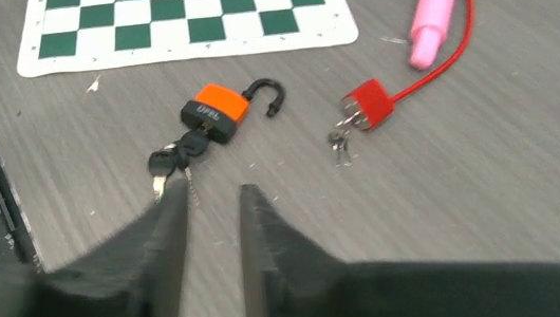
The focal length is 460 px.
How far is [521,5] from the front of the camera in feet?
1.664

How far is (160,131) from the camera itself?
0.382 meters

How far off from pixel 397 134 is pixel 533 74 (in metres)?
0.155

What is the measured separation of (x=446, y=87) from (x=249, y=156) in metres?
0.196

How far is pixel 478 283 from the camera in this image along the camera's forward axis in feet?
0.119

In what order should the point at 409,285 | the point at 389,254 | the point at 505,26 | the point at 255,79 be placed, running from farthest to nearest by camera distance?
the point at 505,26 > the point at 255,79 > the point at 389,254 > the point at 409,285

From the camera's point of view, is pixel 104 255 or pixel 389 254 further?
pixel 389 254

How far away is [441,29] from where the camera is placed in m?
0.437

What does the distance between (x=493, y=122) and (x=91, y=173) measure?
0.344m

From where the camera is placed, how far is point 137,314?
7.8cm

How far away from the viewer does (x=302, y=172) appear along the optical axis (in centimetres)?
37.3

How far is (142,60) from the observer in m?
0.421

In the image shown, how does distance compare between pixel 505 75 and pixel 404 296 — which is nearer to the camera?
pixel 404 296

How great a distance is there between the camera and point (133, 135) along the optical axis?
0.377 m

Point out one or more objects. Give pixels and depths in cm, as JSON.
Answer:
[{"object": "padlock", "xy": [222, 111], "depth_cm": 37.3}]

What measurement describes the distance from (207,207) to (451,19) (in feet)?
1.058

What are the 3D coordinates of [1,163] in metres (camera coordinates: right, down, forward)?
(-0.230, 0.004, 0.351)

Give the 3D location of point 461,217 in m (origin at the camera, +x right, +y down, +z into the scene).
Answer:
(0.134, 0.044, 0.366)
